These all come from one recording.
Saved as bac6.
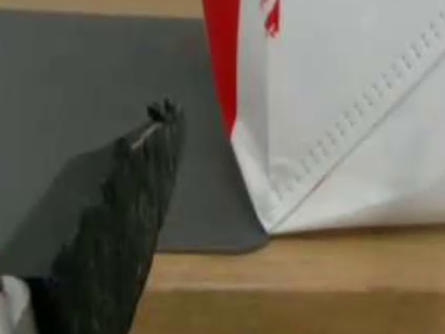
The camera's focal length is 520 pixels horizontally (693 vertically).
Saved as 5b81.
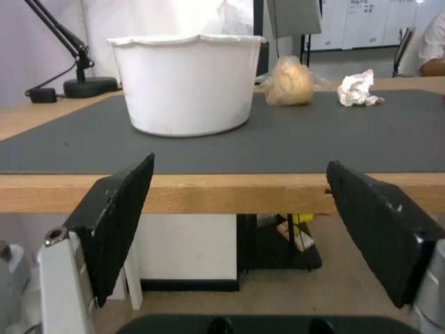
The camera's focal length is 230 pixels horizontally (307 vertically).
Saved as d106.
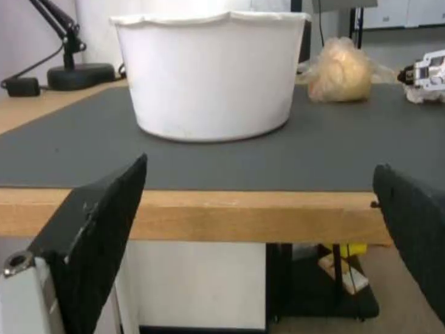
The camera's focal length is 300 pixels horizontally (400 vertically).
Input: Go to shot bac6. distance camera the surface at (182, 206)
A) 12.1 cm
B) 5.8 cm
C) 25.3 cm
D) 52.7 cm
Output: C
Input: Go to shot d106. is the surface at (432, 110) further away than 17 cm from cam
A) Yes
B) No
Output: A
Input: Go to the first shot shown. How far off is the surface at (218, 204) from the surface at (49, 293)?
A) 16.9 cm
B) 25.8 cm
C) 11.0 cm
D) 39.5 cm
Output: A
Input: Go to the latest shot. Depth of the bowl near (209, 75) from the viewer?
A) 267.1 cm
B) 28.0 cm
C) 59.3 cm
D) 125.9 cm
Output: B
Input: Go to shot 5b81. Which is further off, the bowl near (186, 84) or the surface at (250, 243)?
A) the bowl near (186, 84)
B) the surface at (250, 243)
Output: B
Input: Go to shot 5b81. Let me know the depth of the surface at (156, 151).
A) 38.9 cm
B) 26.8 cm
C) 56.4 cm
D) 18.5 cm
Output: B
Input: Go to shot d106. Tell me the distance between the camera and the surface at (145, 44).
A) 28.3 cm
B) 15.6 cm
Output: A
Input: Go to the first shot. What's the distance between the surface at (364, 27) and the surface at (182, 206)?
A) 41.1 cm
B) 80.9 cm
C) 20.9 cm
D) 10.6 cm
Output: D
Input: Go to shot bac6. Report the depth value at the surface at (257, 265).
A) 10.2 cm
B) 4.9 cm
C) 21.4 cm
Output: C
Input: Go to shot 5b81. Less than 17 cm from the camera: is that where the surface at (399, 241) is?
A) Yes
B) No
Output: A
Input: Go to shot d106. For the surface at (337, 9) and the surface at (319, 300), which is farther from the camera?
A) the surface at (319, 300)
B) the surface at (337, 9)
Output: B
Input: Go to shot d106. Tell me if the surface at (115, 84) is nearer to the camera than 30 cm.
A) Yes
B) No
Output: B
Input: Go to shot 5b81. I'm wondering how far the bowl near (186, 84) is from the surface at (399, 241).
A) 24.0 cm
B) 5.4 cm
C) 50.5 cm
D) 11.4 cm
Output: A
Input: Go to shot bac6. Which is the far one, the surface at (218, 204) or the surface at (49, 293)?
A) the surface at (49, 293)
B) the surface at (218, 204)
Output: B
